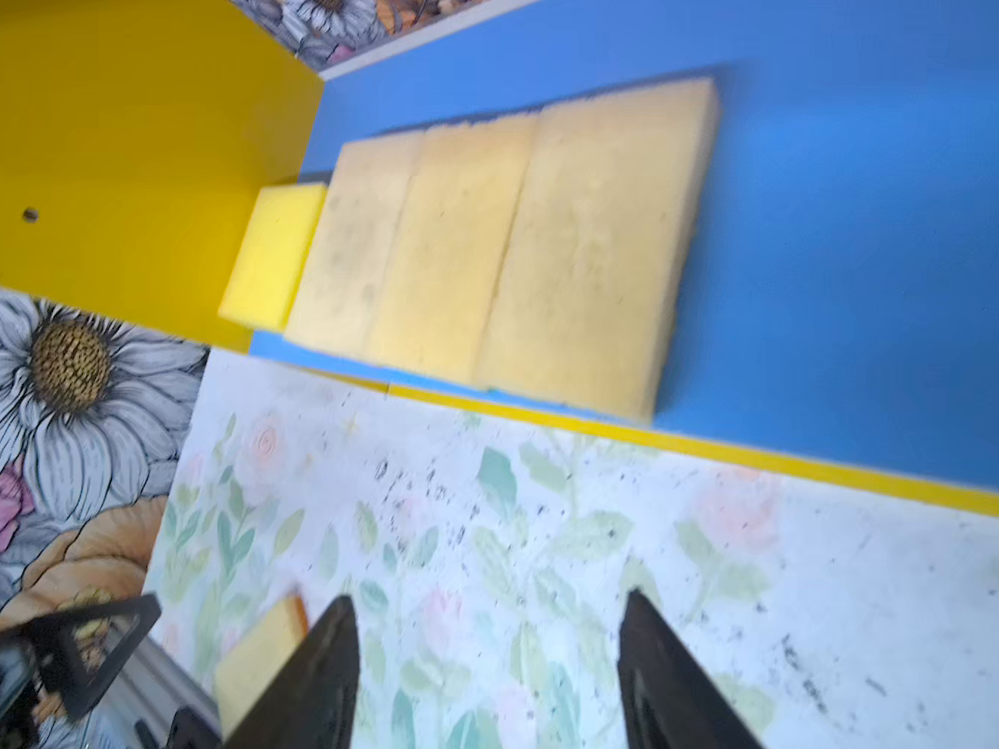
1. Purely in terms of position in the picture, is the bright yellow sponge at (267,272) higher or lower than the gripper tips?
higher
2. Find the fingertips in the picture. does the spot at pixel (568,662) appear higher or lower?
lower
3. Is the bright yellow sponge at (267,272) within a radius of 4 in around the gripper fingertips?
no
